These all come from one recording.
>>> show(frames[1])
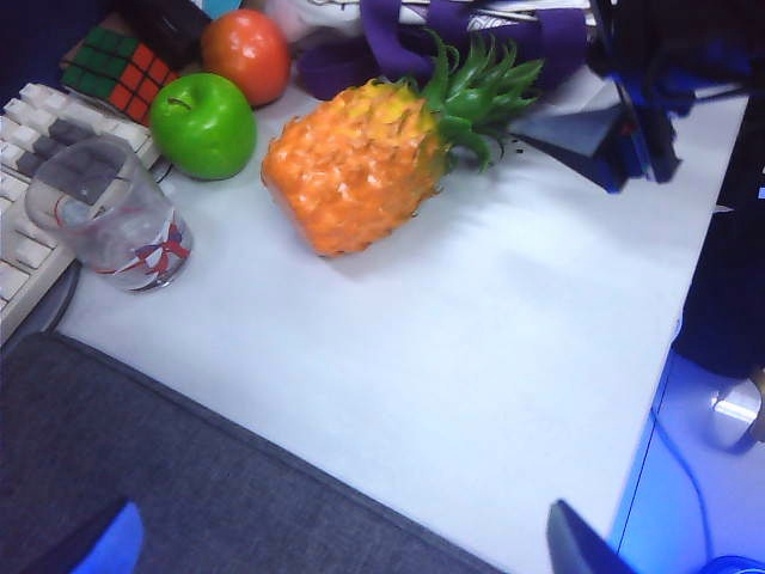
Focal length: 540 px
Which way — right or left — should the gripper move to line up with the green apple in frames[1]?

left

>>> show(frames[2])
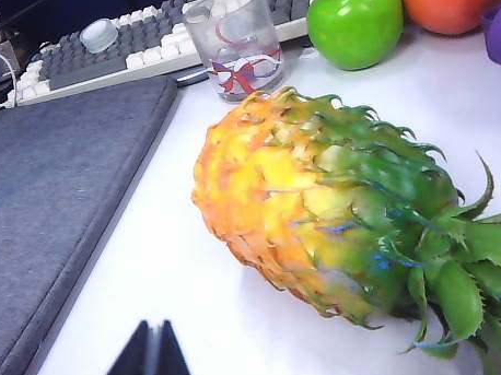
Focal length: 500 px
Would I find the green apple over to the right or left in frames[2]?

right

